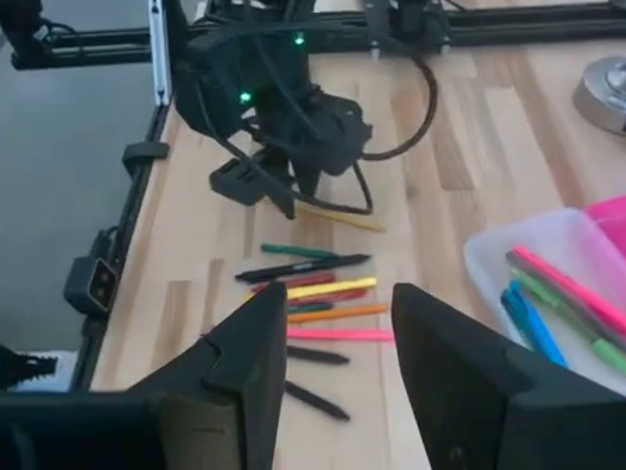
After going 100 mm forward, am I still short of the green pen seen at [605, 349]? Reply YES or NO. YES
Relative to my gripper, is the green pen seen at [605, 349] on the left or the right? right
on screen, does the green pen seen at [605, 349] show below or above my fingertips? below
